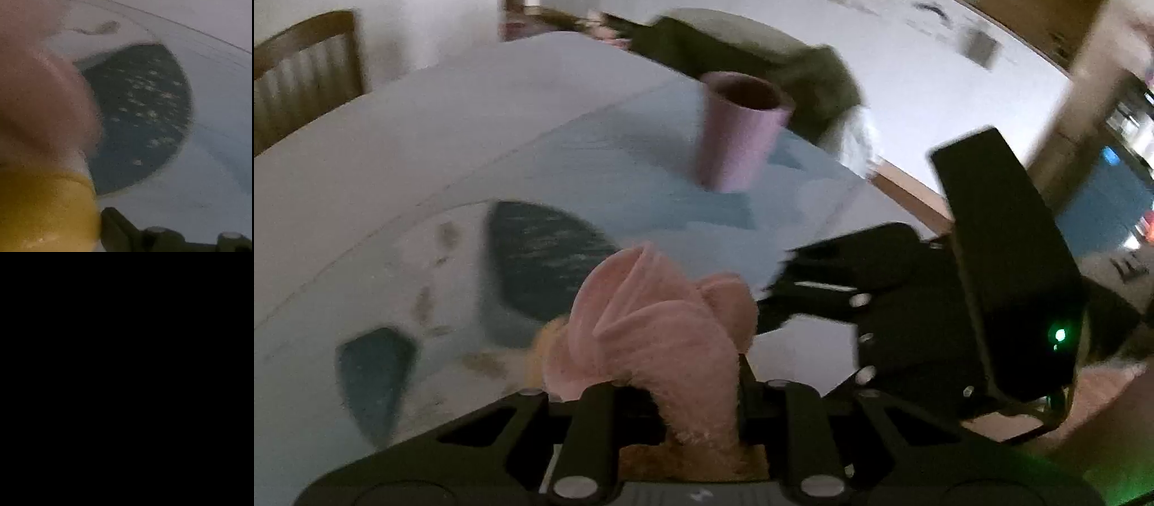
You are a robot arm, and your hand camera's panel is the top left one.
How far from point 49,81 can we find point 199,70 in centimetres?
27.0

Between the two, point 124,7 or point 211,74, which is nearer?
point 211,74

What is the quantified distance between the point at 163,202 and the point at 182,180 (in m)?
0.024

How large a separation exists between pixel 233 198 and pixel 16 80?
20.4 cm

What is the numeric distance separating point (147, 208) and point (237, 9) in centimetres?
35.4

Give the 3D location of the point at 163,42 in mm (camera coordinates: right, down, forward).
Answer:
(41, -86, 352)

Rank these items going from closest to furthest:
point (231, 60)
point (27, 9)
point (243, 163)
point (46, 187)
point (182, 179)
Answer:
point (27, 9) < point (46, 187) < point (182, 179) < point (243, 163) < point (231, 60)

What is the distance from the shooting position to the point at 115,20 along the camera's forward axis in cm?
36.0

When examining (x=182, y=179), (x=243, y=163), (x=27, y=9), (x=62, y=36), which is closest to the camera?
(x=27, y=9)

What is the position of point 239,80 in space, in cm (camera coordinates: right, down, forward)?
(11.9, -4.6, 34.2)

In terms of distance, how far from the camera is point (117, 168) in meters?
0.236

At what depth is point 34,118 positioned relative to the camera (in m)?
0.080

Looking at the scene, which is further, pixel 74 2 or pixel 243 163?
pixel 74 2

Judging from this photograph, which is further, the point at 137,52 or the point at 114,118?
the point at 137,52

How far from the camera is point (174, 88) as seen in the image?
30.6 cm

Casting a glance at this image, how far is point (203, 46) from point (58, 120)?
12.31 inches

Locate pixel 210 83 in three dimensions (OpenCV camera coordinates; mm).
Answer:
(83, -40, 325)

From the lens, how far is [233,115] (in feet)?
0.992

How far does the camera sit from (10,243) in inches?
4.57

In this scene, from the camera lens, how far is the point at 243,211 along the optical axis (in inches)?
9.36

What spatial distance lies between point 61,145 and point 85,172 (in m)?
0.063

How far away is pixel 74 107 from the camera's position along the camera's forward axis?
0.285 feet

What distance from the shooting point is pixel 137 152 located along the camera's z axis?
9.80 inches
